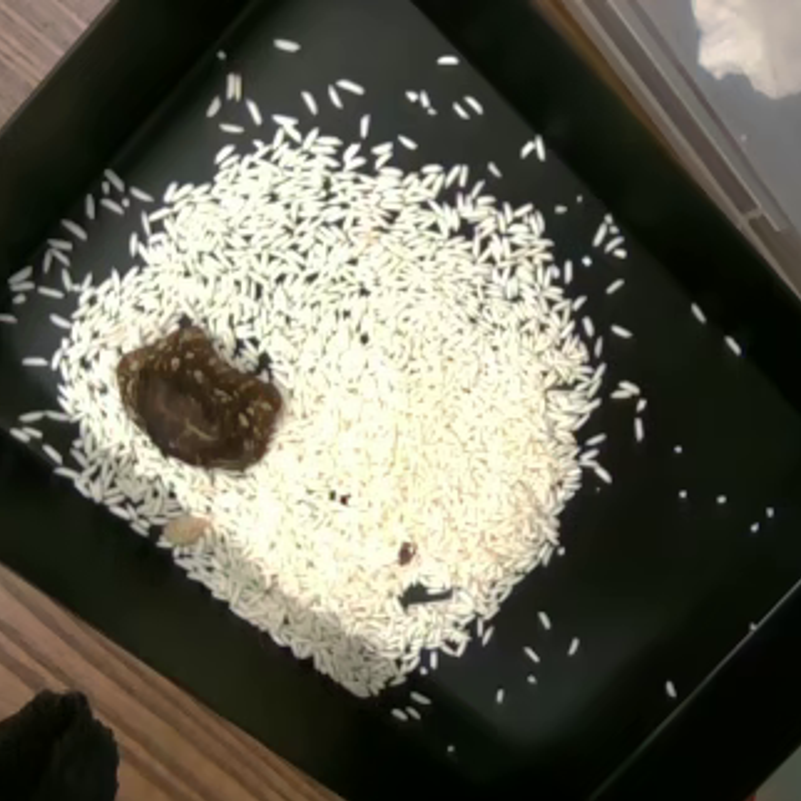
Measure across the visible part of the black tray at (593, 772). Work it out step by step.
Physical span ≈ 26.7 cm
Edges: (35, 96), (791, 747)
Apparent span = √((791 − 35)² + (747 − 96)²) = 998 px
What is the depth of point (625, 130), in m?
0.206
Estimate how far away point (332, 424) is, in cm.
23.9
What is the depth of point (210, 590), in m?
0.247
